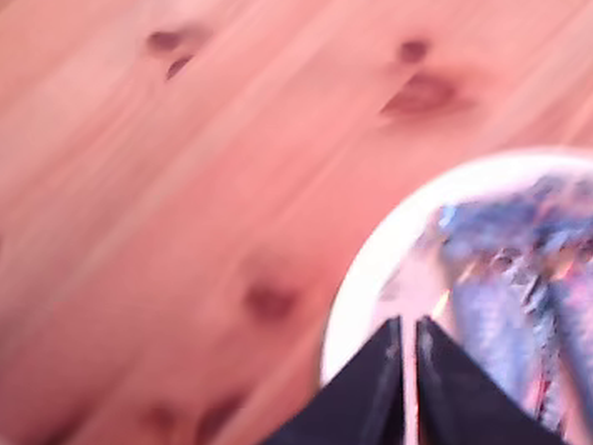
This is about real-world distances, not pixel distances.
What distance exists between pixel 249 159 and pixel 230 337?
86 millimetres

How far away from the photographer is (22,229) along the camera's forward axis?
37.5cm

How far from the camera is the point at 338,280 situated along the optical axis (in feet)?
1.154

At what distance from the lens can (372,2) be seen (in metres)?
0.393

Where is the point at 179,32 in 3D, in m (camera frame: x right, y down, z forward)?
(-0.061, -0.099, 0.398)

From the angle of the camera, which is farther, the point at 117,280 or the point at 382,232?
the point at 117,280

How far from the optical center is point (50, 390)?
13.85 inches

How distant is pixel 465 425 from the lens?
92 millimetres

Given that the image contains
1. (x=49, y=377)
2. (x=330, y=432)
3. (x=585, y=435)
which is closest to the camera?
(x=330, y=432)

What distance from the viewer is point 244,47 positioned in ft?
1.287

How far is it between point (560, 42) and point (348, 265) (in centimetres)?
16.1

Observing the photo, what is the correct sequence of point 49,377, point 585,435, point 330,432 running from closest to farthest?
point 330,432
point 585,435
point 49,377

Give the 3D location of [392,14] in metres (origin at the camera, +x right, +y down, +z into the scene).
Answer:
(0.050, -0.110, 0.389)

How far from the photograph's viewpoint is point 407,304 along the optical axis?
0.332m

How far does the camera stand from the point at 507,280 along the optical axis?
1.087 ft

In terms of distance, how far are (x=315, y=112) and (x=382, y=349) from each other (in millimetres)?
271

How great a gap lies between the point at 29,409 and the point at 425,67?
0.797 ft

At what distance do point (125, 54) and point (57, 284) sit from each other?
12.1cm

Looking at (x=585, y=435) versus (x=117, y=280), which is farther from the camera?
(x=117, y=280)

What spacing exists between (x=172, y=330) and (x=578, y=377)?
0.179 meters

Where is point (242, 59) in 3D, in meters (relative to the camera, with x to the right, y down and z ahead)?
(-0.028, -0.084, 0.390)

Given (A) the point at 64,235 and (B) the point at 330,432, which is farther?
(A) the point at 64,235

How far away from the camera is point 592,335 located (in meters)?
0.305
